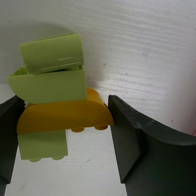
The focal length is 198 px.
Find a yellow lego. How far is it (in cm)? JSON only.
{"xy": [62, 115], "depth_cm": 12.4}
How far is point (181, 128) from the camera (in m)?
0.191
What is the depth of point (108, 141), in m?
0.194
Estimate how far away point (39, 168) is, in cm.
20.8
